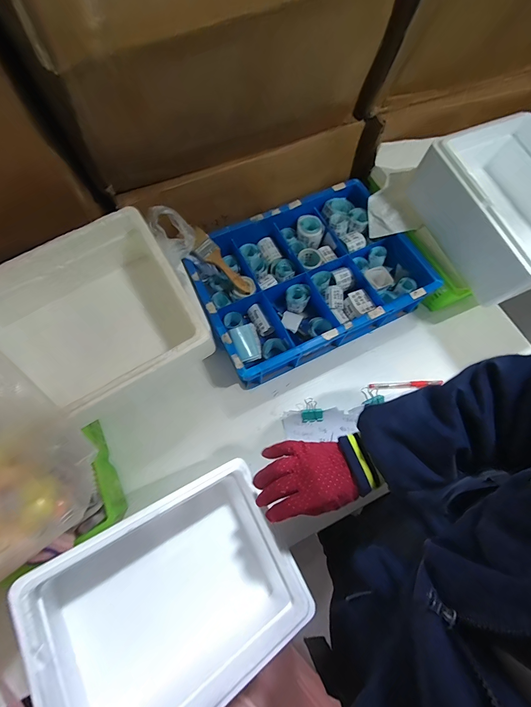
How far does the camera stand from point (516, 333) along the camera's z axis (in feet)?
2.130

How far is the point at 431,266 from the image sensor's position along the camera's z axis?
59.9 centimetres

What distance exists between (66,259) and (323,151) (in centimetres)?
53.1

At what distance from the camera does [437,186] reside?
57.4 cm

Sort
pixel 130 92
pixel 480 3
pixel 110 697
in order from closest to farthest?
pixel 130 92
pixel 110 697
pixel 480 3

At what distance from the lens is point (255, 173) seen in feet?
2.063

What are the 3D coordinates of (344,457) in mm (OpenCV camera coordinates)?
(97, 129, 378)

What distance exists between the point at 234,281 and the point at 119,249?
20.6cm

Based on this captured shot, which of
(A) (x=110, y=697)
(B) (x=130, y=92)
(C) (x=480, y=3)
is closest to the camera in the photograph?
(B) (x=130, y=92)

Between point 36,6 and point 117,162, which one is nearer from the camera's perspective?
point 36,6

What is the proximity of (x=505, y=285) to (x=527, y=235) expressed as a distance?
126 millimetres

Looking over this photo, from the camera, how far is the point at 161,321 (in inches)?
21.30

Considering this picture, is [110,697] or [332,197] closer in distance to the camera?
[110,697]

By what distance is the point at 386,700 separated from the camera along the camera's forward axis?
182 millimetres

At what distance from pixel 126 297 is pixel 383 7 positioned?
1.917 feet

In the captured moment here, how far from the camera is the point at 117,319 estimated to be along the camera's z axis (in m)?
0.510

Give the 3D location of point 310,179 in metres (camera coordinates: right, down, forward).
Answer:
(0.096, -0.373, 0.659)

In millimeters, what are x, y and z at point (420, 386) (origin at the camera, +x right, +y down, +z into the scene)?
(313, 66, 622)

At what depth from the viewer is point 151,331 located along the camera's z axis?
528mm

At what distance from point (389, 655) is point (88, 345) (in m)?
0.505

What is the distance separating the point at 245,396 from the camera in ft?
2.037

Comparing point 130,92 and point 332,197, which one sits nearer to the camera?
point 130,92

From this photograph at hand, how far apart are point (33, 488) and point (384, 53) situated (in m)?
0.837
